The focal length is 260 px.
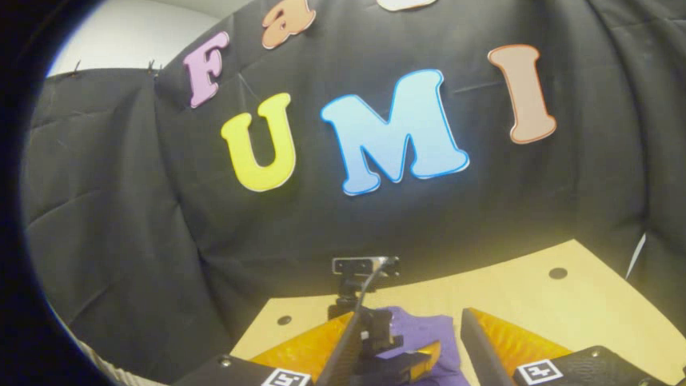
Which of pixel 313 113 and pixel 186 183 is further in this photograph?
pixel 186 183

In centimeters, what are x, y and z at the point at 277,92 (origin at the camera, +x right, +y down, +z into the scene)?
(-22.7, -35.8, 75.0)

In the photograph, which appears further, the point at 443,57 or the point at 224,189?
the point at 224,189

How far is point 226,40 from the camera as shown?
78.2 centimetres

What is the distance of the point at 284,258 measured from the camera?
858mm

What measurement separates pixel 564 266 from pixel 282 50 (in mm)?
1159

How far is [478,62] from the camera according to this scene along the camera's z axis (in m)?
0.544

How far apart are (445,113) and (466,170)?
18.0 cm

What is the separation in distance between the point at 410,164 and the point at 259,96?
0.552m

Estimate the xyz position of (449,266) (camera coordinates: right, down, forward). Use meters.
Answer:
(0.311, 0.254, 0.692)

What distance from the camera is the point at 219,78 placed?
0.807 metres

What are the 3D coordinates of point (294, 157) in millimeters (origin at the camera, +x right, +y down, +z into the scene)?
(-150, -122, 764)

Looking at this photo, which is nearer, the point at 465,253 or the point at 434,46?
the point at 434,46

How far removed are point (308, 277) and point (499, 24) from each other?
112.0 centimetres

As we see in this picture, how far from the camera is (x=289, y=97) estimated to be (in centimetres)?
74.1

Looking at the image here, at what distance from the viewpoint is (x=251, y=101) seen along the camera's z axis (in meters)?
0.779

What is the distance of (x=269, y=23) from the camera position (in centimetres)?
72.2

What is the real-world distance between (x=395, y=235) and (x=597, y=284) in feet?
1.958

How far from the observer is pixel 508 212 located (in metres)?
0.607

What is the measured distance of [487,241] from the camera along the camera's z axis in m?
0.643

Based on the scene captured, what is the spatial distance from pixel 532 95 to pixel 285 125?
730mm
